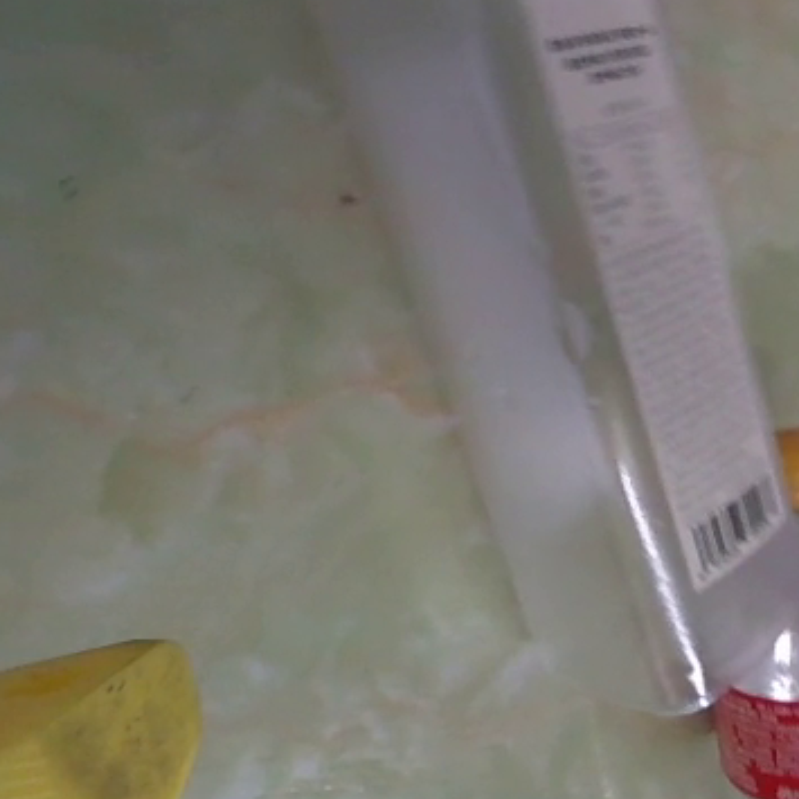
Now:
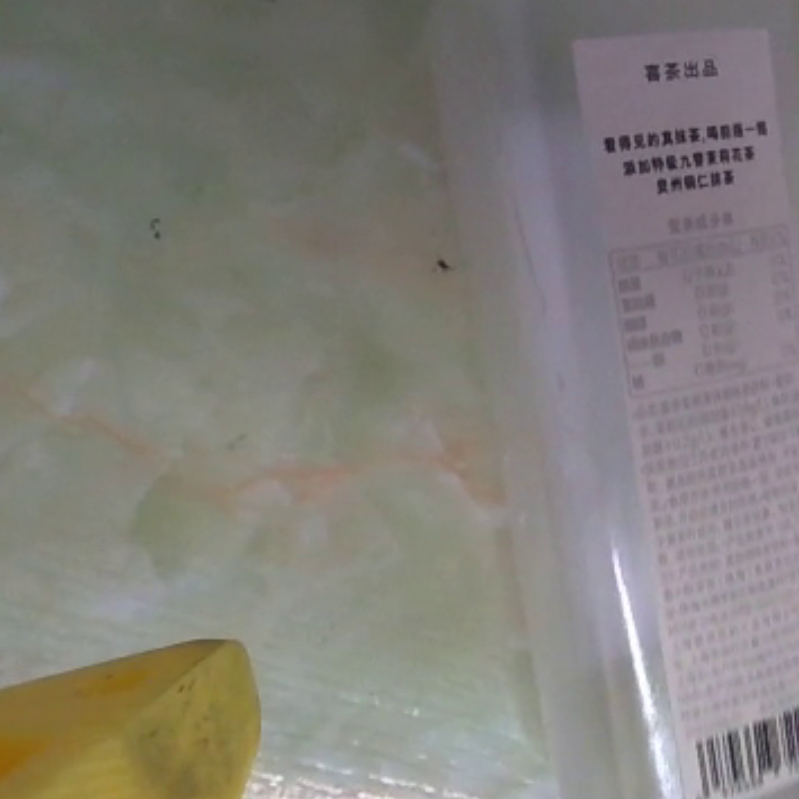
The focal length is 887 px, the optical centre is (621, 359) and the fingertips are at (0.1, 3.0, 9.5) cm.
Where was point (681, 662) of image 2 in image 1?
[671, 465]
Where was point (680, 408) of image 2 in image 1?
[638, 257]
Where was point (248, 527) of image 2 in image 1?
[216, 478]
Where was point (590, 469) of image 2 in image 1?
[574, 320]
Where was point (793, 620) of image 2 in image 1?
[735, 419]
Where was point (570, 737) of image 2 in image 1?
[561, 586]
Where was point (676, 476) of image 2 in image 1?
[644, 313]
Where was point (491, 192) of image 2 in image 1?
[442, 103]
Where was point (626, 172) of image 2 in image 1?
[568, 68]
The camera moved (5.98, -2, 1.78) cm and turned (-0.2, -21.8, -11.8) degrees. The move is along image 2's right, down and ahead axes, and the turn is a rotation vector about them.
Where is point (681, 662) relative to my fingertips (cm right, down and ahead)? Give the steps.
In image 1: (671, 465)
Lens distortion: small
Without the rotation = (671, 465) rotated by (0.2, 21.8, 11.8) degrees = (1006, 518)
Parallax in x = 1006 − 681 = 325 px
Pixels from centre = 1006 − 621 = 385 px
Depth = (focal length × move right − pixels from centre × move ahead) / parallax = (887 × 5.98 − 385 × 1.78) / 325 = (5304.26 − 685.3) / 325 = 4618.96 / 325 = 14.2 cm
Right of the camera = (x − centre x) × depth / focal length = (681 − 621) × 14.2 / 887 = 1.0 cm
Down from the camera = (y − centre y) × depth / focal length = (662 − 359) × 14.2 / 887 = 4.9 cm
From the fingertips = (right, down, depth) − fingertips = (1.0, 4.9, 14.2) − (0.1, 3.0, 9.5) = (0.9, 1.9, 4.7) cm
Is that point where the fingertips would close? no
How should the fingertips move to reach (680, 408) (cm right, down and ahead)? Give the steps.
In image 1: (638, 257)
Lens distortion: small
Without the rotation = (638, 257) rotated by (0.2, 21.8, 11.8) degrees = (1017, 288)
Parallax in x = 1017 − 680 = 337 px
Pixels from centre = 1017 − 621 = 396 px
Depth = (focal length × move right − pixels from centre × move ahead) / parallax = (887 × 5.98 − 396 × 1.78) / 337 = (5304.26 − 704.88) / 337 = 4599.38 / 337 = 13.6 cm
Right of the camera = (x − centre x) × depth / focal length = (680 − 621) × 13.6 / 887 = 0.9 cm
Down from the camera = (y − centre y) × depth / focal length = (408 − 359) × 13.6 / 887 = 0.8 cm
From the fingertips = (right, down, depth) − fingertips = (0.9, 0.8, 13.6) − (0.1, 3.0, 9.5) = (0.8, -2.2, 4.1) cm
Is that point where the fingertips would close? no
